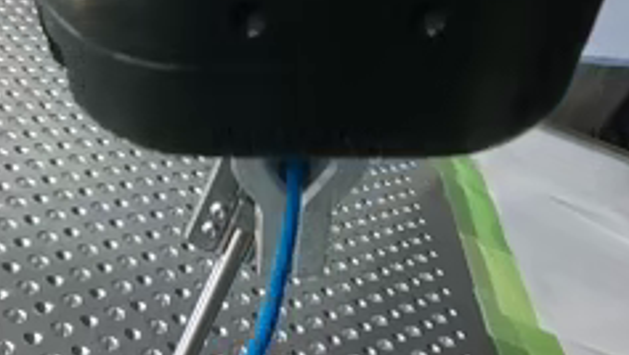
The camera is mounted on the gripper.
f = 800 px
The plain metal post at pixel 189,340 appears at a camera distance of 0.255 meters.
The point at 603,276 has a depth from the camera of 0.639 meters.
The point at 603,276 and the plain metal post at pixel 189,340 are 0.464 meters apart.
In the real scene, the point at 134,242 and the point at 67,351 are separated by 0.094 meters, point to point.
